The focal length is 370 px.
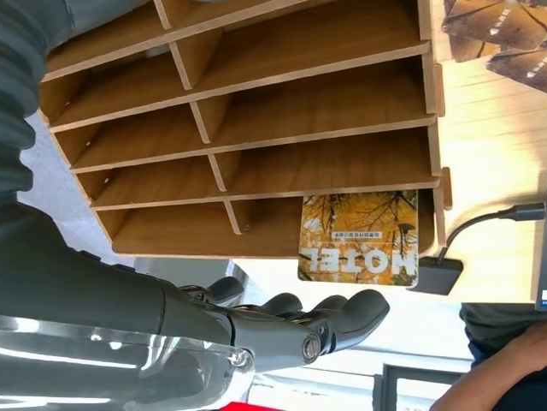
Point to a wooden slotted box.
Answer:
(284, 112)

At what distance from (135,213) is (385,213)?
0.523ft

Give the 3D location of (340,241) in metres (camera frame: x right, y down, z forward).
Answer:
(0.031, 0.016, 0.171)

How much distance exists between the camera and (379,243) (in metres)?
0.16

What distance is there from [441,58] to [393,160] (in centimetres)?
11.6

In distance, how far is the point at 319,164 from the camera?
0.17 m

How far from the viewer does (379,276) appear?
0.16 meters

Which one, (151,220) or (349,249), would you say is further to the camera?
(151,220)

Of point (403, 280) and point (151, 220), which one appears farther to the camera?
point (151, 220)

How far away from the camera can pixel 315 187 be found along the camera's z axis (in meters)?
0.16

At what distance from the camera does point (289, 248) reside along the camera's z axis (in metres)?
0.19

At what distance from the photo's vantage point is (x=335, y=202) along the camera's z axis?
6.97 inches

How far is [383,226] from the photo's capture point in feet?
0.54

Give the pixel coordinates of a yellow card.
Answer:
[358,238]

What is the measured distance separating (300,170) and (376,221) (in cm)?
4.1

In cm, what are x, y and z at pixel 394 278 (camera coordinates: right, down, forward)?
(5.1, 3.1, 15.7)

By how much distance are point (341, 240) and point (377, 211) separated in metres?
0.02

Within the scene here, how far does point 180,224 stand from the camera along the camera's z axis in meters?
0.22
